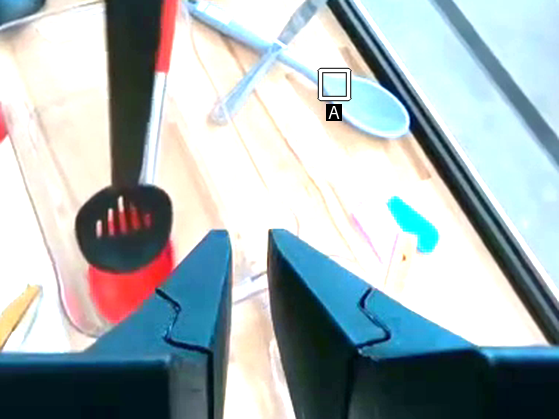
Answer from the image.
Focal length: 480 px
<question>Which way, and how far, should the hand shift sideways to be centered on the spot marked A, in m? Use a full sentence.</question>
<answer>The TCP must translate sideways to align with the spot marked A, by 0.115 m to the right.</answer>
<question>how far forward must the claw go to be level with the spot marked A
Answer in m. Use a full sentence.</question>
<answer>To be level with the spot marked A, the gripper must still advance 0.402 m.</answer>
